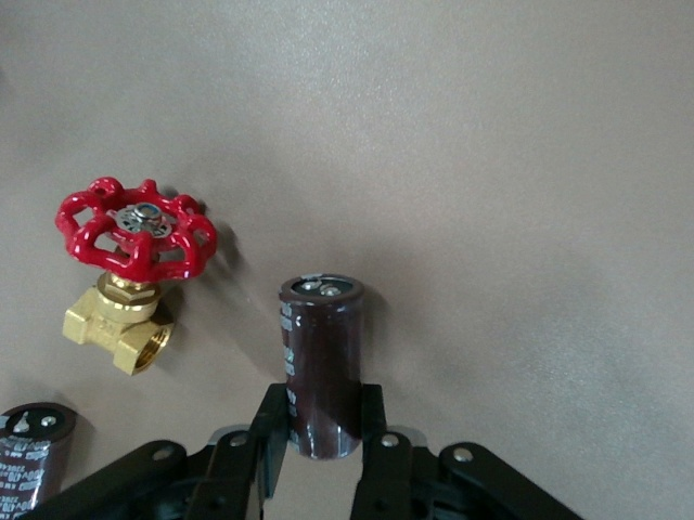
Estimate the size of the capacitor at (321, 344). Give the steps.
Real span ≈ 6.6 cm
Edge pixels: (321, 274), (321, 458)
Span in the image = 458 - 274 = 184 px
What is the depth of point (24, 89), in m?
0.174
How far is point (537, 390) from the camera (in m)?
0.167
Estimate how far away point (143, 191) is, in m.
0.155
